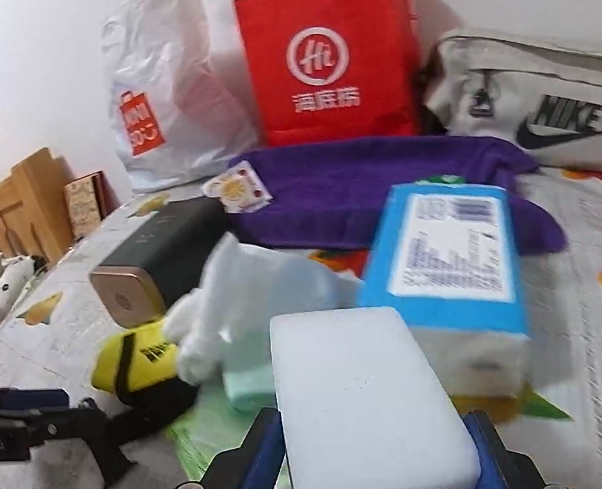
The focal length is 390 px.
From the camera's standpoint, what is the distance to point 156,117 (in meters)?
0.55

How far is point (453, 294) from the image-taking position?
0.19 m

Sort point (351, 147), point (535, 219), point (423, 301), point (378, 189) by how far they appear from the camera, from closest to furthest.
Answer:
point (423, 301) < point (535, 219) < point (378, 189) < point (351, 147)

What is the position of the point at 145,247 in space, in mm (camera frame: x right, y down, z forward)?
(-131, -2, 315)

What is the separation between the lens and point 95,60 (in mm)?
767

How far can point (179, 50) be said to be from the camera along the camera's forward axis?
19.86 inches

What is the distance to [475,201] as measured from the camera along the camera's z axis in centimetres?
25.8

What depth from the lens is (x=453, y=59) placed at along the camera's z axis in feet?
1.47

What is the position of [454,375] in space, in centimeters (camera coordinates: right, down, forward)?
(7.9, 6.7, 18.5)

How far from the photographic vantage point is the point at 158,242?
313mm

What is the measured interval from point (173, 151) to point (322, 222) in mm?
345

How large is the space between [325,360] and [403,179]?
0.36 m

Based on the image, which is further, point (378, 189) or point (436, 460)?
point (378, 189)

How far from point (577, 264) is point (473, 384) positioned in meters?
0.16

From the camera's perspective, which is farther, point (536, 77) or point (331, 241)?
point (536, 77)

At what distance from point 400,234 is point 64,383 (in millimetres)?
303

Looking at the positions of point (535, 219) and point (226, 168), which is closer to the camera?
point (535, 219)

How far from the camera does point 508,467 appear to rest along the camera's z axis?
0.07m

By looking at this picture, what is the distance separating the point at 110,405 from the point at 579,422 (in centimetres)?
31.2

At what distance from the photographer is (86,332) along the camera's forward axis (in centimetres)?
34.6

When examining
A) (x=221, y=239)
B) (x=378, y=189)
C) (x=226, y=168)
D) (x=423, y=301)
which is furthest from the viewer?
(x=226, y=168)

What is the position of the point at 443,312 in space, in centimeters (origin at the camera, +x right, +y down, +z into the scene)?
(6.8, 3.2, 17.8)

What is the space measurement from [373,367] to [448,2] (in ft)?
1.96
